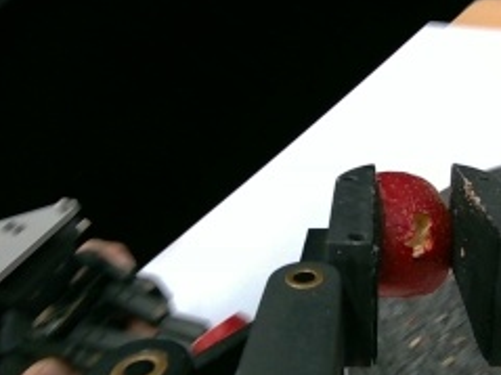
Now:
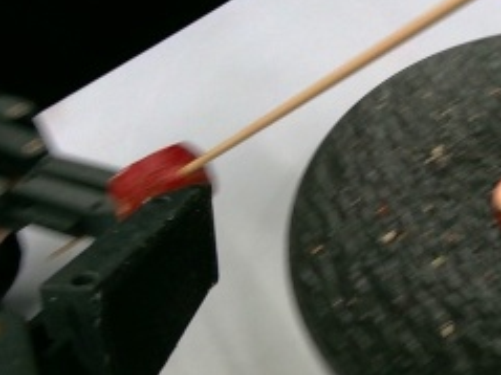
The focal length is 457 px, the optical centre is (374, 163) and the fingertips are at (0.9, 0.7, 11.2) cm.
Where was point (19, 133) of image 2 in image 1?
[152, 301]
